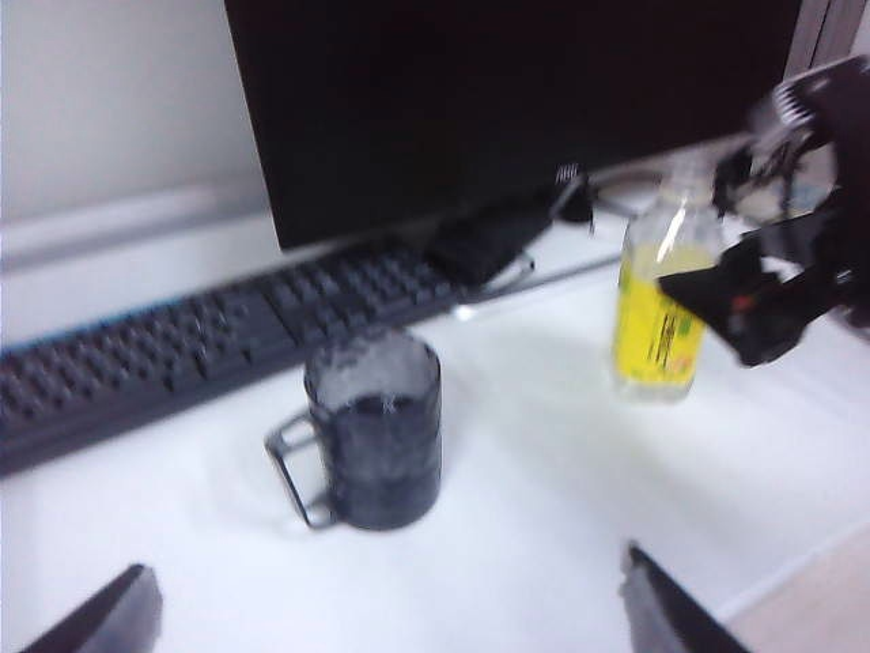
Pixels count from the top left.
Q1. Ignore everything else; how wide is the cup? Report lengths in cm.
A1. 9 centimetres

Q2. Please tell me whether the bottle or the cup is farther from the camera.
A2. the bottle

